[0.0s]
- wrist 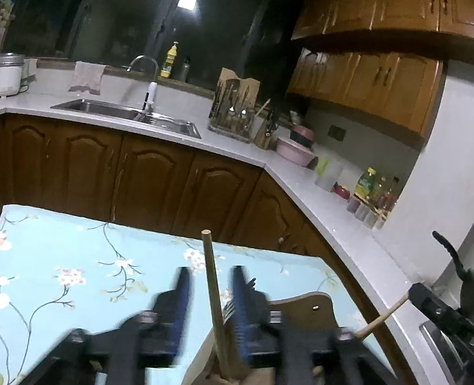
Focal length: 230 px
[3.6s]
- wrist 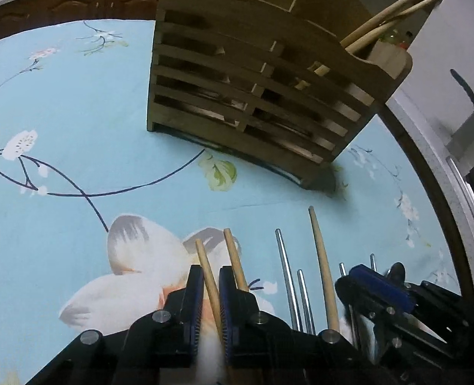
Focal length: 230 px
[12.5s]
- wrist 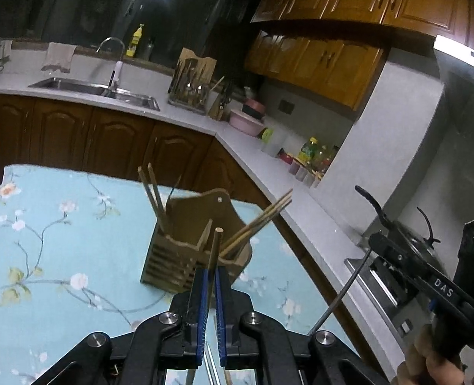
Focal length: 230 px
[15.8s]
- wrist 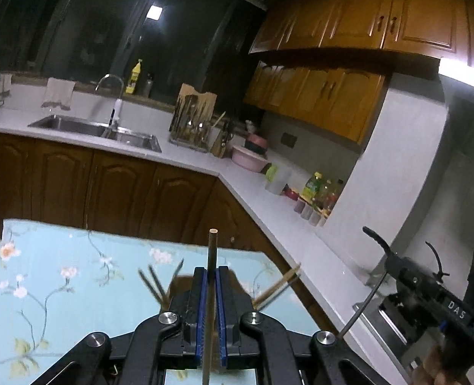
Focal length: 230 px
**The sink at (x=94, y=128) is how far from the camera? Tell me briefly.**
Roughly 128.1 cm from the viewpoint.

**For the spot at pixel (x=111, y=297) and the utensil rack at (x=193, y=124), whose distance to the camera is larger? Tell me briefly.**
The utensil rack at (x=193, y=124).

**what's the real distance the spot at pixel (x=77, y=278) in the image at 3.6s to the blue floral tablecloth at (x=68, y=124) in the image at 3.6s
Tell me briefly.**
Looks like 12.3 cm.

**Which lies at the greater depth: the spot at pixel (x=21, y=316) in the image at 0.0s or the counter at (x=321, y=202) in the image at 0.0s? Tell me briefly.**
The counter at (x=321, y=202) in the image at 0.0s, by depth.

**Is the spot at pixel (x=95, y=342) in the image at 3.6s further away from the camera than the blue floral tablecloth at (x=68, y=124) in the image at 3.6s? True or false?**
False.

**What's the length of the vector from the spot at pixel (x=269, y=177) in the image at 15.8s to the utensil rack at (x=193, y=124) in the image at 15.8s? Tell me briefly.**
Around 64.2 cm, point to point.

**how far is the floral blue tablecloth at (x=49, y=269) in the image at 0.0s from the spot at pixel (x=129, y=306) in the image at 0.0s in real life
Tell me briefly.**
About 14.2 cm apart.

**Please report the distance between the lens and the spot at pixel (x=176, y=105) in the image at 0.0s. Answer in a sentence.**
It's 147.6 cm away.

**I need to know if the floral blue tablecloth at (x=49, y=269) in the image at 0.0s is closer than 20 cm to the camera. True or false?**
False.

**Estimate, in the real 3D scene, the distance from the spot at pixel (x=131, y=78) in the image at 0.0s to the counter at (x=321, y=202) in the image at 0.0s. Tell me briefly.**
Best guess: 137.2 cm.

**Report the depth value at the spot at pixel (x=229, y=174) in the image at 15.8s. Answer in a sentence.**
The camera is 144.8 cm from the spot at pixel (x=229, y=174) in the image at 15.8s.

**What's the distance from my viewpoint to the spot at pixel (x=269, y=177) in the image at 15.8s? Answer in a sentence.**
I'd say 135.9 cm.

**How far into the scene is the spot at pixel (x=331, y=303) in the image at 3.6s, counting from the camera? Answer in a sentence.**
I'd say 14.1 cm.

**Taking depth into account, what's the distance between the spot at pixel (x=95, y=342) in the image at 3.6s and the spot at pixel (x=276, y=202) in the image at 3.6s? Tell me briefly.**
Best guess: 14.6 cm.

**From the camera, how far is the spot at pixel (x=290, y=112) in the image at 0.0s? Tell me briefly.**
183.6 cm from the camera.

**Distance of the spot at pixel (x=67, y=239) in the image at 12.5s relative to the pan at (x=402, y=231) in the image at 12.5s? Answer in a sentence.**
My estimate is 93.3 cm.

